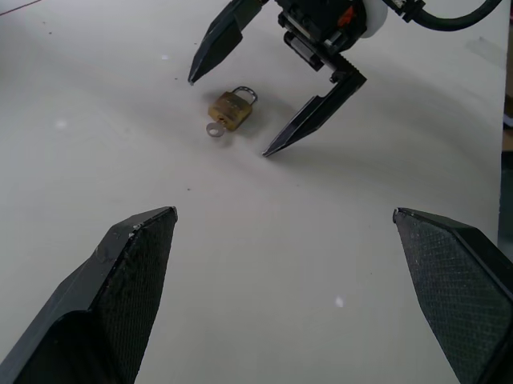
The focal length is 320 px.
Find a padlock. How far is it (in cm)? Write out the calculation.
Pixel: (230, 110)
Opposite edges: (223, 95), (246, 118)
Span in the image = sqrt((246 - 223)**2 + (118 - 95)**2) = 33 px
Actual span ~ 2.4 cm
Distance from the camera = focal length * actual span / span in the image = 320 * 2.4 / 33 = 23.3 cm
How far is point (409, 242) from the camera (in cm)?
9.4
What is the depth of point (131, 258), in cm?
6.8
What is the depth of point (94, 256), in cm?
6.7
